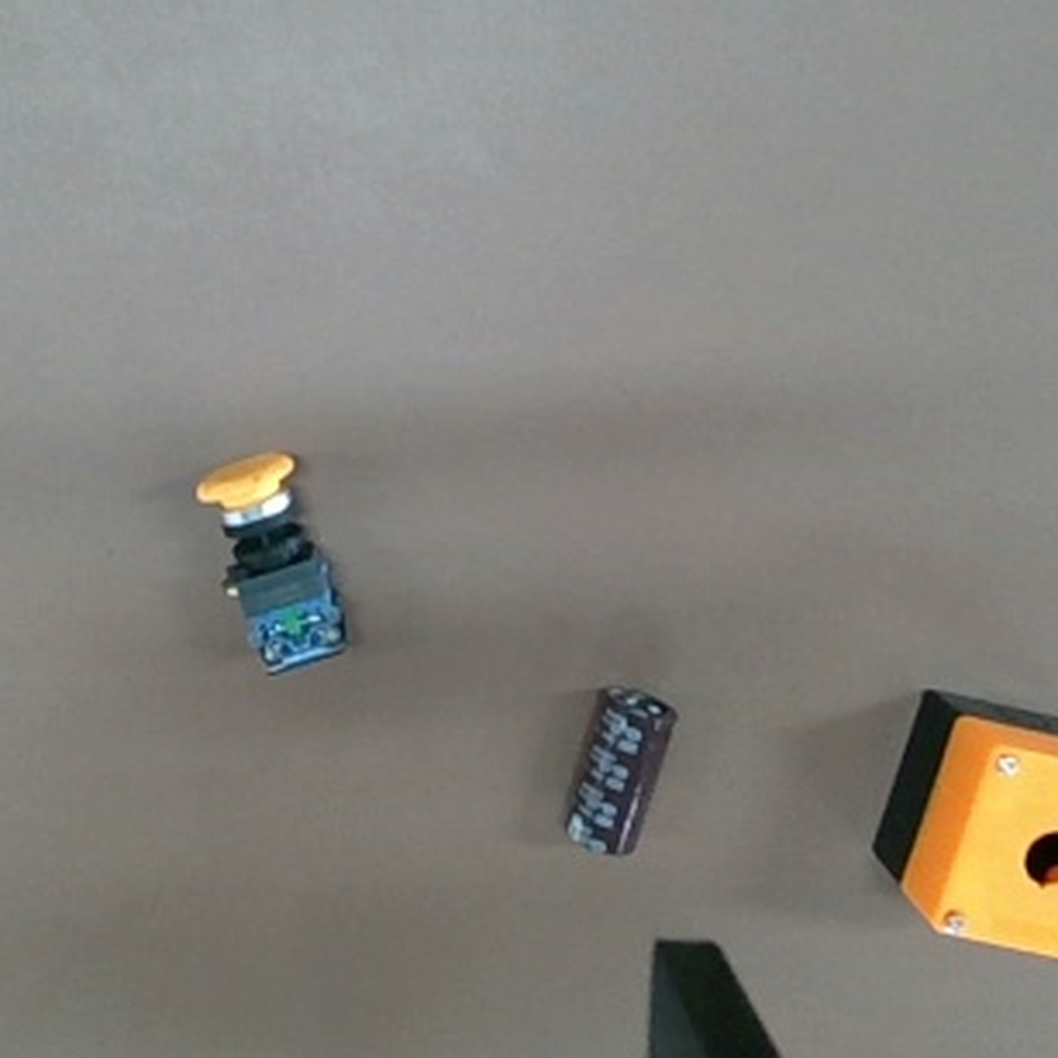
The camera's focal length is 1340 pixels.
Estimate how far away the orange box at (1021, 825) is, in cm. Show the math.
Physical span ~ 9.1 cm
Edge pixels: (980, 943), (1057, 722)
Span in the image = sqrt((1057 - 980)**2 + (943 - 722)**2) = 234 px
Distance from the camera = focal length * physical span / span in the image = 1340 * 9.1 / 234 = 52.1 cm
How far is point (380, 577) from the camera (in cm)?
53.7
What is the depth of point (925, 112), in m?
0.501
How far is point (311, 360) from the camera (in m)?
0.520
